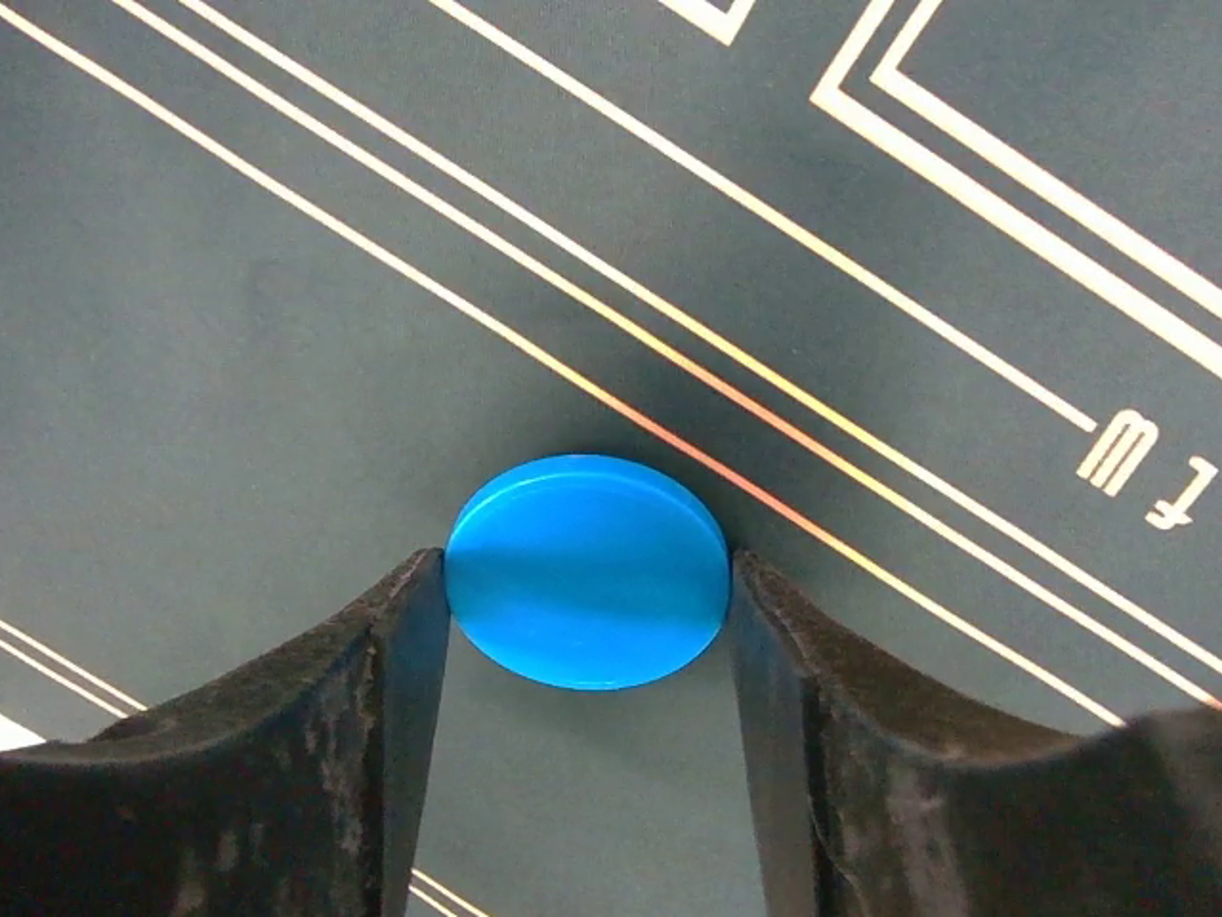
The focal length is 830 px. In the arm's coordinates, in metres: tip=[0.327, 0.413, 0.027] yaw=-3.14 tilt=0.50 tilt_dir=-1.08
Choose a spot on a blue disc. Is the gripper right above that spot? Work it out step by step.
Blue disc: pixel (587, 564)
Going straight down, the gripper lands at: (594, 569)
Gap right in the image ≈ 0.000 m
Gap up in the image ≈ 0.006 m
Image right, in the arm's axes = (cos(yaw), sin(yaw)) = (cos(-3.14), sin(-3.14)) = (-1.000, -0.002)
Image up, in the arm's axes = (-sin(yaw), cos(yaw)) = (0.002, -1.000)
Move = gap right × image right + gap up × image up = 0.000 × (-1.000, -0.002) + 0.006 × (0.002, -1.000) = (0.000, -0.006) m
Goal = tip + move = (0.327, 0.413) + (0.000, -0.006) = (0.327, 0.407) m
Length of the move = √(0.000² + (-0.006)²) = 0.006 m
Lined up (within 0.02 m)? 0.006 < 0.02, so yes
